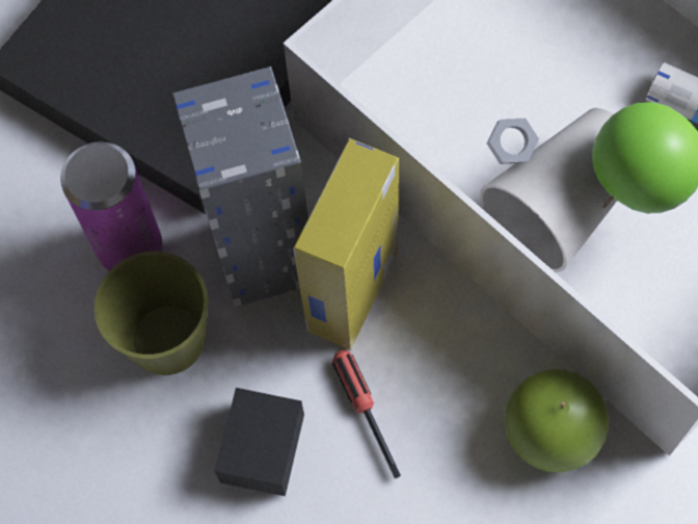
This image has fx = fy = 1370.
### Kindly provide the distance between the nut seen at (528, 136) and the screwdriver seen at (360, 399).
23.0 cm

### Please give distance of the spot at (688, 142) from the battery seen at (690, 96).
14.9 cm

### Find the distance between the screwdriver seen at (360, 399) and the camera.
101.4 cm

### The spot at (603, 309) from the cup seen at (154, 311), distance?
34.7 cm

